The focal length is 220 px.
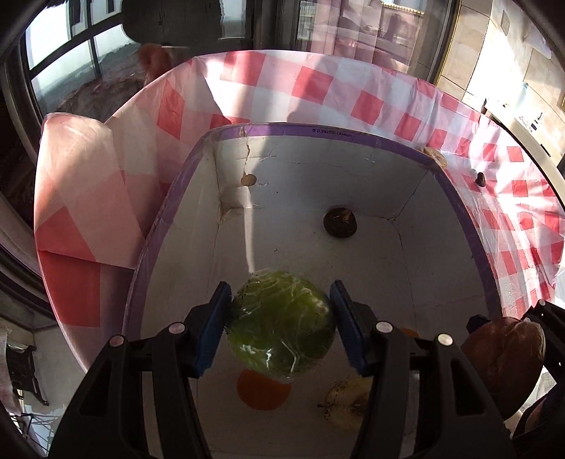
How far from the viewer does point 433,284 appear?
0.638ft

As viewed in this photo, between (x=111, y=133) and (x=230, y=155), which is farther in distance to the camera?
(x=230, y=155)

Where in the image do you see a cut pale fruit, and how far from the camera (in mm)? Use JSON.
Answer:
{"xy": [346, 399], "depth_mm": 138}

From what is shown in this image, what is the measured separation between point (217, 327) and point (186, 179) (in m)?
0.113

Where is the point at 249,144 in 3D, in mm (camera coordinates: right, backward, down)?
(-32, -199, -87)

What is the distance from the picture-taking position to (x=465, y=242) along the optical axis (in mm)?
151

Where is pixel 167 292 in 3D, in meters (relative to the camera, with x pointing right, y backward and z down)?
(-0.081, -0.135, 0.042)

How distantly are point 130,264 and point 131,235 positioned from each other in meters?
0.018

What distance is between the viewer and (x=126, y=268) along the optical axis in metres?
0.107

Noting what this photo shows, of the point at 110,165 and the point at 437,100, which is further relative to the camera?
the point at 437,100

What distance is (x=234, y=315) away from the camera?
97mm

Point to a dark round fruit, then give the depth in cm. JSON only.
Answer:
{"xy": [340, 222], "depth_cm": 25.1}

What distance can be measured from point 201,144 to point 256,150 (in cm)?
6.1

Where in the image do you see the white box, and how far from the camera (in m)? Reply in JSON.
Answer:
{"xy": [318, 162], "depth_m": 0.224}

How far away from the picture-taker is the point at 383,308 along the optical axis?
0.717ft

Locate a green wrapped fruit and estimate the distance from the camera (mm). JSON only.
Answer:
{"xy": [281, 325], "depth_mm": 89}

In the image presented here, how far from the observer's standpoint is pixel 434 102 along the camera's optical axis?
305mm

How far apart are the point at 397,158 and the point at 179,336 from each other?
24.6cm

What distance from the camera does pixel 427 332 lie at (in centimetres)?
18.7

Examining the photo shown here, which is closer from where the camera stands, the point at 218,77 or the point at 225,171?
the point at 225,171

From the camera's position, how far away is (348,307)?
0.093 m
